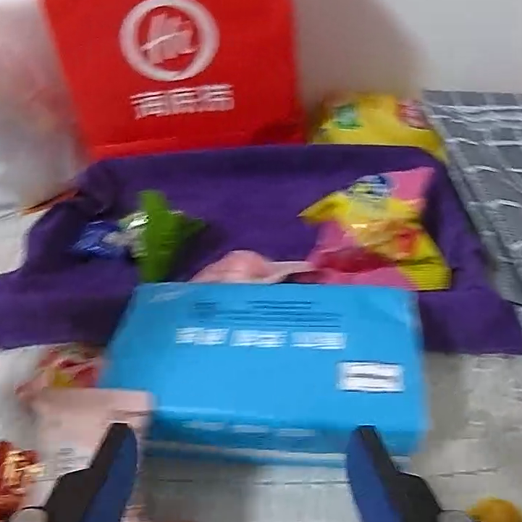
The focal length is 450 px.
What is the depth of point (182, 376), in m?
0.203
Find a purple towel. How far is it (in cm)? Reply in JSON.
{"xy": [252, 194], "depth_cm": 40.1}
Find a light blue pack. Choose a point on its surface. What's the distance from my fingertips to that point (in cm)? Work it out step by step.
Where the fingertips would meet: pixel (247, 443), depth ≈ 12.9 cm
Light blue pack: pixel (268, 374), depth ≈ 19.8 cm
Ahead = object depth - fingertip depth = 19.8 - 12.9 = 6.9 cm
Right of the fingertips ≈ 1.0 cm
Down from the fingertips ≈ -1.2 cm
Total distance = √(ahead² + right² + down²) = √(6.9² + 1.0² + (-1.2)²) = 7.1 cm
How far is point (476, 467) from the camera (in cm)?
20.7
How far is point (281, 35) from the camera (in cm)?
31.9
